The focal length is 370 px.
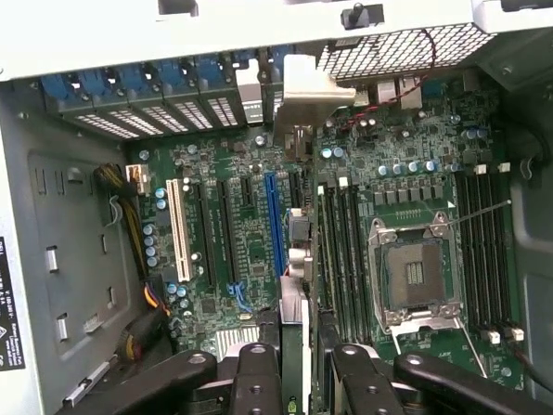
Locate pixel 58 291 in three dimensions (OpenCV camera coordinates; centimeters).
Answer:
(-12.1, 4.7, 20.0)

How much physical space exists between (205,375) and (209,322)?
0.234 metres

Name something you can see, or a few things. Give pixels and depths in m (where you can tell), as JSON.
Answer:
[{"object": "bare processor socket", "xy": [414, 274], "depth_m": 0.320}, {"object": "pale metal bracket", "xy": [302, 91]}, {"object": "green motherboard", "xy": [248, 166], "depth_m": 0.317}]

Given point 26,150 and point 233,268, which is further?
point 233,268

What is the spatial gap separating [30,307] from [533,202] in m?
0.360

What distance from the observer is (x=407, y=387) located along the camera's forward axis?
95mm

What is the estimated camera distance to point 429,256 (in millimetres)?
318

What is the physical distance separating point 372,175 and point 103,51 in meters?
0.227

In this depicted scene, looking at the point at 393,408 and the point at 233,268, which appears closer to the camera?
the point at 393,408

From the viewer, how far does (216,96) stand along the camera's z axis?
21.7 cm

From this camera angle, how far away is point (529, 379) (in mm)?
320

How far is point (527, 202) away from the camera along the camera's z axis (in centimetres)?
30.8

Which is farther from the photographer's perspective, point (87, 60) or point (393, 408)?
point (87, 60)

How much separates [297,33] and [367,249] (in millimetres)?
204

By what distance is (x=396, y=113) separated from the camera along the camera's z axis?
316mm

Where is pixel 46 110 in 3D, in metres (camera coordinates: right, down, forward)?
(-0.131, -0.056, 0.207)

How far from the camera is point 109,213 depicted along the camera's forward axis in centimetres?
27.5

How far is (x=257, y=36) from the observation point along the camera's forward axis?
16.5cm
